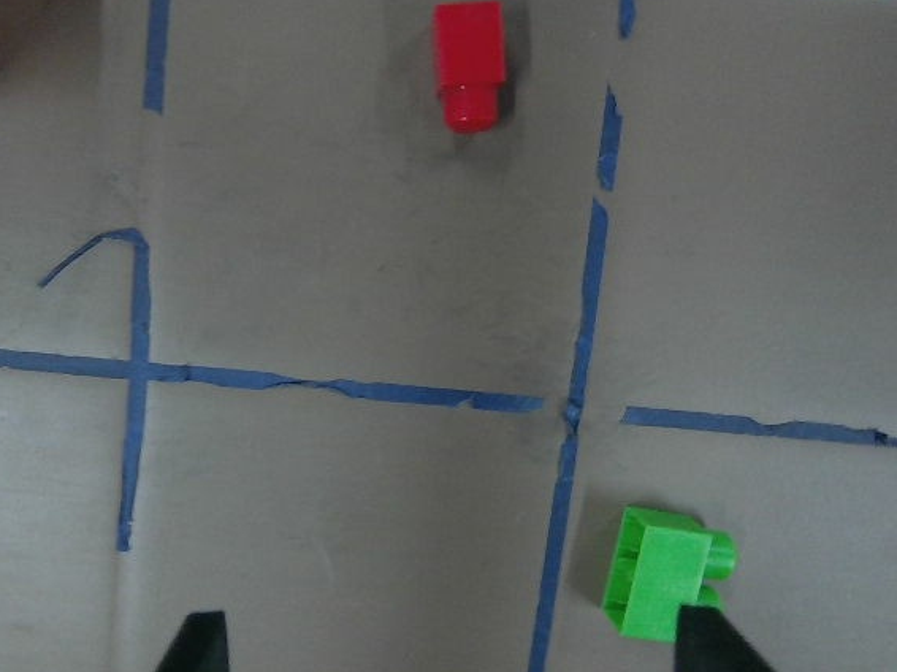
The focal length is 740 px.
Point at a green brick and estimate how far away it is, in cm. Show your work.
Location: (661, 576)
Opposite edges: (653, 641), (685, 515)
Apparent span = √((685 - 653)² + (641 - 515)²) = 130 px
Real span ≈ 6.9 cm
Distance from the camera = focal length · real span / apparent span = 740 · 6.9 / 130 = 39.3 cm
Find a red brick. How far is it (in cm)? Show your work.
Location: (469, 59)
Opposite edges: (436, 69), (506, 65)
Apparent span = √((506 - 436)² + (69 - 65)²) = 70 px
Real span ≈ 3.3 cm
Distance from the camera = focal length · real span / apparent span = 740 · 3.3 / 70 = 34.9 cm
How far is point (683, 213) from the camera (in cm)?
39.7
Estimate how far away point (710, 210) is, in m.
0.40
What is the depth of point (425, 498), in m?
0.41
